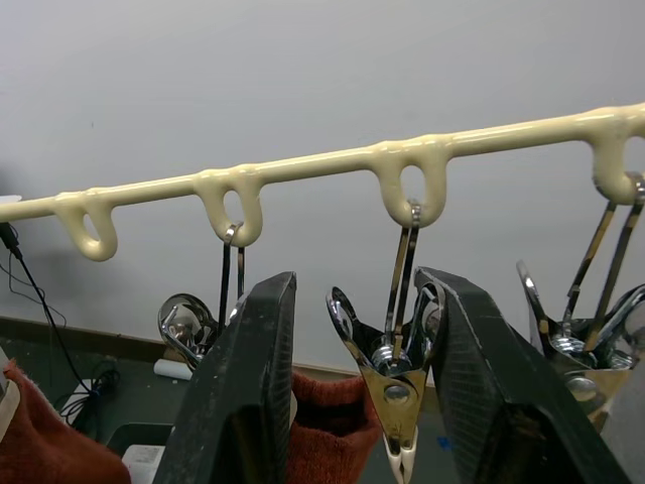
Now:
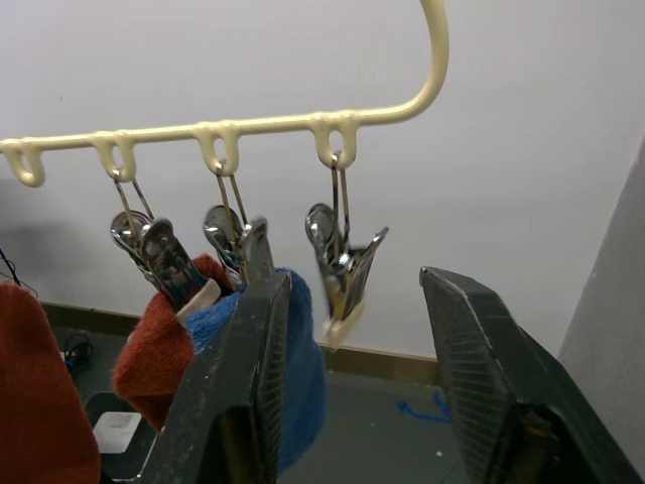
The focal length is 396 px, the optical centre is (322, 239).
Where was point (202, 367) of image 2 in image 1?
on the gripper
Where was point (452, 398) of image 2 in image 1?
on the gripper
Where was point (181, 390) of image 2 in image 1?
on the gripper
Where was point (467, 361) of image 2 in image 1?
on the gripper
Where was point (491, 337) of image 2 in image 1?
on the gripper
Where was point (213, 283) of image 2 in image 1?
hidden
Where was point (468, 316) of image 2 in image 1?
on the gripper
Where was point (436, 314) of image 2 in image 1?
on the gripper
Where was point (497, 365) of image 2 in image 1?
on the gripper
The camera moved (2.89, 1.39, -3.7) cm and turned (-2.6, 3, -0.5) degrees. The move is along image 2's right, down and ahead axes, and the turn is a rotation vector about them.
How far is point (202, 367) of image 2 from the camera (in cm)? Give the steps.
Same point in image 1: it moves with the camera, so can't triangulate
Depth ~ 6.8 cm
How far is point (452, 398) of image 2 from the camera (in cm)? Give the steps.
Same point in image 1: it moves with the camera, so can't triangulate
Depth ~ 8.3 cm
